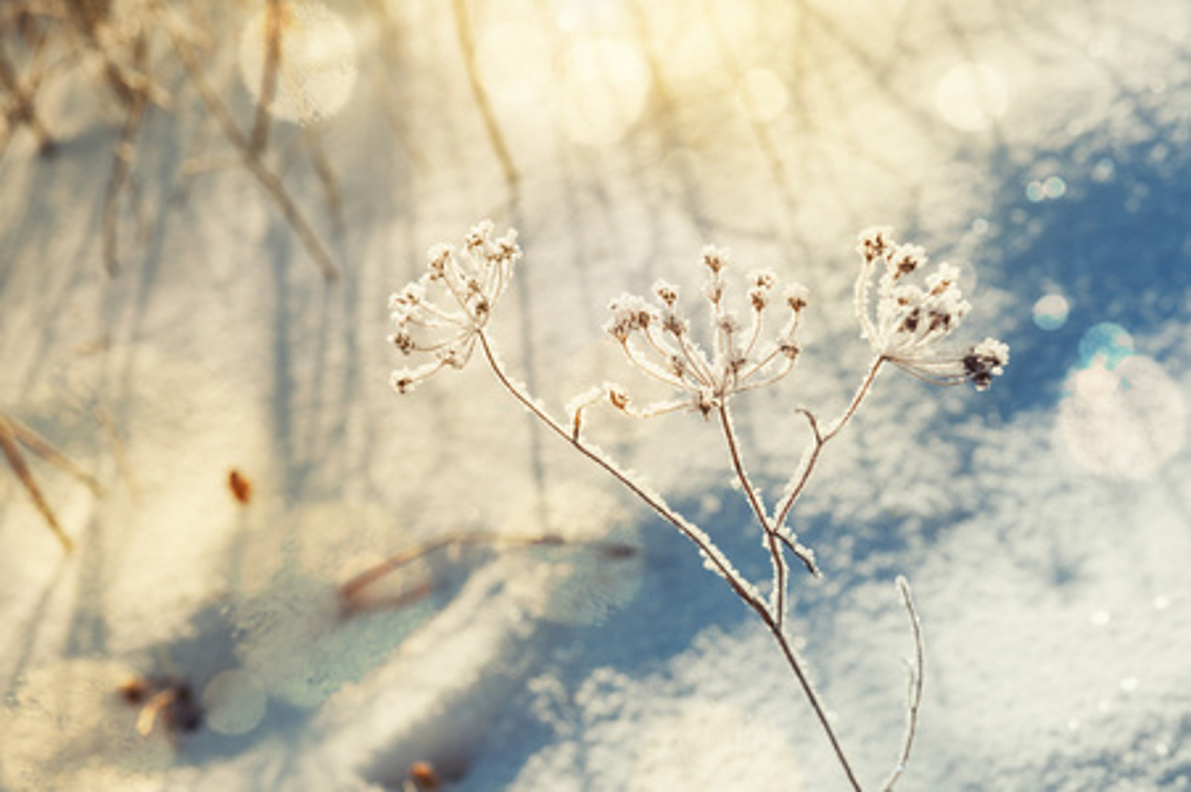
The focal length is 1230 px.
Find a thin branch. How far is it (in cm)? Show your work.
Location: (629, 484)
Edges: (479, 336), (767, 613)
Apparent size = √((767 − 479)² + (613 − 336)²) = 400 px
Actual size ≈ 9.9 cm
Depth = focal length × actual size ÷ apparent size = 1230 × 9.9 ÷ 400 = 30.4 cm
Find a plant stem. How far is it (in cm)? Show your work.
Location: (761, 518)
Edges: (724, 402), (780, 627)
Apparent size = √((780 − 724)² + (627 − 402)²) = 232 px
Actual size ≈ 5.8 cm
Depth = focal length × actual size ÷ apparent size = 1230 × 5.8 ÷ 232 = 30.8 cm
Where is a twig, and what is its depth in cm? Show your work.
Location: (442, 545)
Edges: (339, 587), (632, 547)
Apparent size = √((632 − 339)² + (587 − 547)²) = 296 px
Actual size ≈ 10.5 cm
Depth = focal length × actual size ÷ apparent size = 1230 × 10.5 ÷ 296 = 43.6 cm
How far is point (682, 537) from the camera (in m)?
0.42
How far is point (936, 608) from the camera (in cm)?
38.3
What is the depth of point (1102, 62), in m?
0.48
